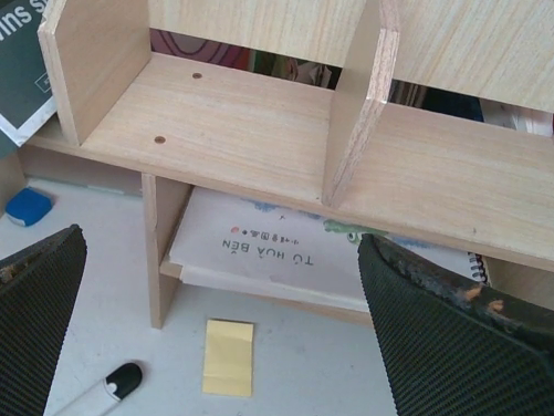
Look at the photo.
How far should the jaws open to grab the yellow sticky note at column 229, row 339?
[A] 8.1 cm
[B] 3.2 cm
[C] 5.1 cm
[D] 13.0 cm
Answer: [C] 5.1 cm
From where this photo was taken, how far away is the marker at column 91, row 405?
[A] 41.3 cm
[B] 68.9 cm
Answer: [A] 41.3 cm
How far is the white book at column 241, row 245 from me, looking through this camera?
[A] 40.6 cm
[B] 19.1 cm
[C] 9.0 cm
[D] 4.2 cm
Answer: [A] 40.6 cm
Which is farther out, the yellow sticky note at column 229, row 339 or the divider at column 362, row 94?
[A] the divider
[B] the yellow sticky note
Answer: [B] the yellow sticky note
